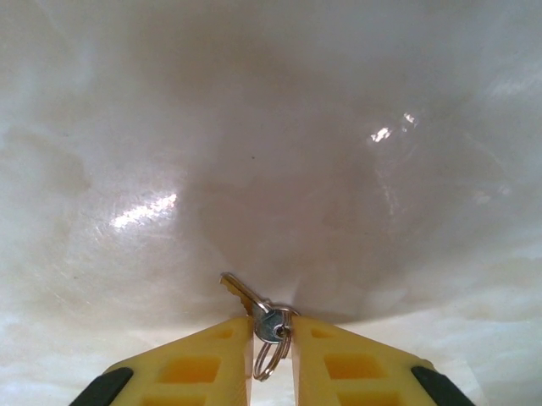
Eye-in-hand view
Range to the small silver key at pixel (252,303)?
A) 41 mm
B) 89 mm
B
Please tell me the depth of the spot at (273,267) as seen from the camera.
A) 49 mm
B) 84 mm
B
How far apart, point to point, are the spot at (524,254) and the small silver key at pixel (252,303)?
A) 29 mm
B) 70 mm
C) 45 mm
B
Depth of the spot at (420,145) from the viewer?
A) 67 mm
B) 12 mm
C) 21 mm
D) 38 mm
A
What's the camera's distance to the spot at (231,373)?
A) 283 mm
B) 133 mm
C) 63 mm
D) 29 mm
C
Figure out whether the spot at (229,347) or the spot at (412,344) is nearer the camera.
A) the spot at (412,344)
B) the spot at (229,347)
B
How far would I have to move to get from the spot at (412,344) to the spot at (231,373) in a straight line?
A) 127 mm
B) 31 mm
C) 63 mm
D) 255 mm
C
